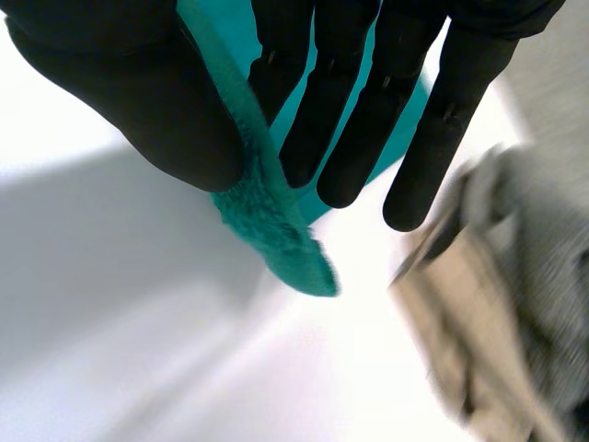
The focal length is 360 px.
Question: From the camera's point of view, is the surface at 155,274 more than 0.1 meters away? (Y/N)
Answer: Y

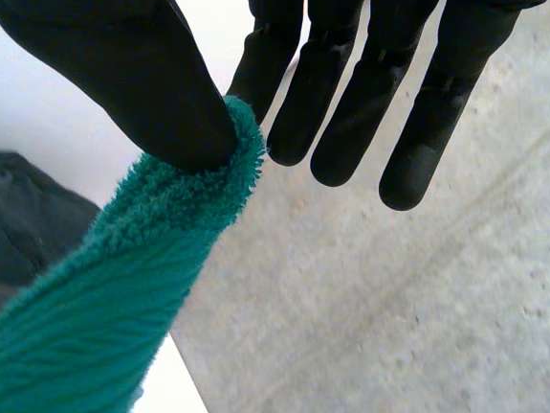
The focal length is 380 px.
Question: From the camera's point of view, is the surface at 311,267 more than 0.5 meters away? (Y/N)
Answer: Y

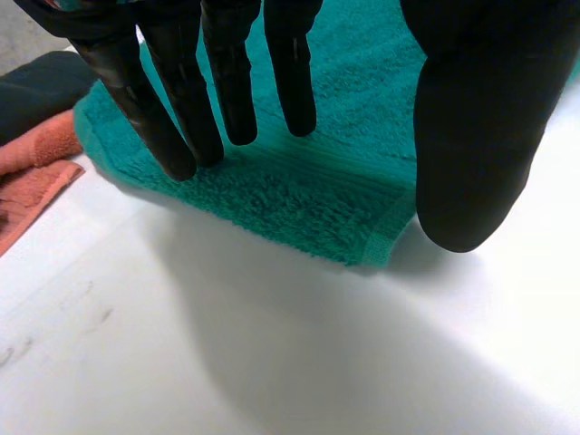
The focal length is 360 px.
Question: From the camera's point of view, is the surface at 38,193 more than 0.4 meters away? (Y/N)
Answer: N

